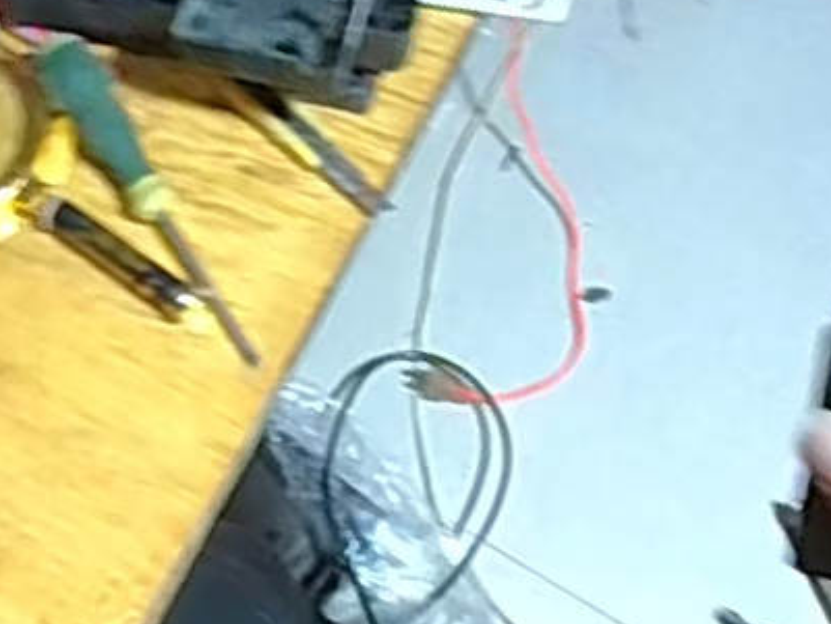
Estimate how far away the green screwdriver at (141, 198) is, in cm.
51.0
